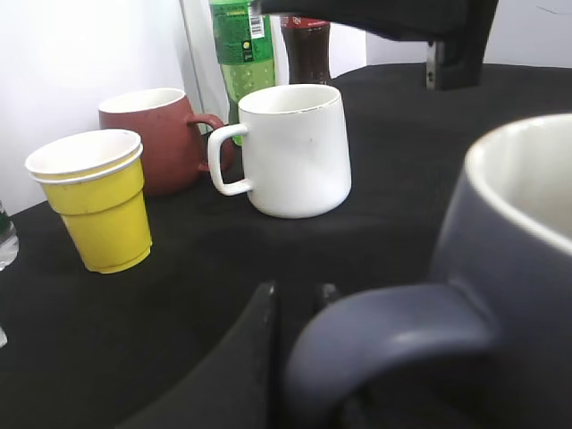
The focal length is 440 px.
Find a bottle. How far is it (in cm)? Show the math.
Position in the image: (307, 36)
Edges: (287, 50), (328, 50)
Span in the image = 328 - 287 = 41 px
Actual span ≈ 5.2 cm
Depth = focal length · actual span / span in the image = 440 · 5.2 / 41 = 55.8 cm
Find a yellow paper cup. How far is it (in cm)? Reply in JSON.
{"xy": [88, 173], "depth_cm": 26.7}
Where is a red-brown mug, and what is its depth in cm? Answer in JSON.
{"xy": [159, 113], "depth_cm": 37.8}
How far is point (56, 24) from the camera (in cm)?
41.5
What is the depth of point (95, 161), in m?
0.32
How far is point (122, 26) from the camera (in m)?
0.47
